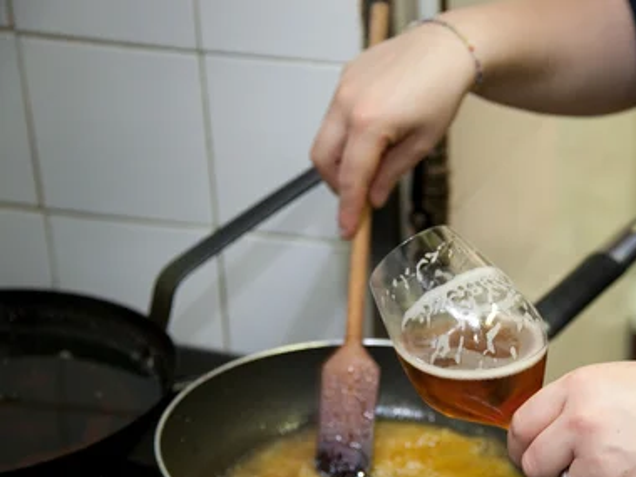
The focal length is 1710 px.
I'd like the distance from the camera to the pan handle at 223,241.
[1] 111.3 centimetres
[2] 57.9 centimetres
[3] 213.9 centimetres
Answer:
[1] 111.3 centimetres
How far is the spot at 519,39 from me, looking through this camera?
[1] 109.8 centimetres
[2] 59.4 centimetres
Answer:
[1] 109.8 centimetres
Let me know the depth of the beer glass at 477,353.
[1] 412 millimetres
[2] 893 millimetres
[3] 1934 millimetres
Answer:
[2] 893 millimetres
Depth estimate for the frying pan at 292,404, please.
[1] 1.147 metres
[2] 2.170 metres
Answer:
[1] 1.147 metres
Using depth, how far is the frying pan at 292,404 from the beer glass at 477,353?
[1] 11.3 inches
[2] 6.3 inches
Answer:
[1] 11.3 inches
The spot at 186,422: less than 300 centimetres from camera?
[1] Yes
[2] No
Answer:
[1] Yes
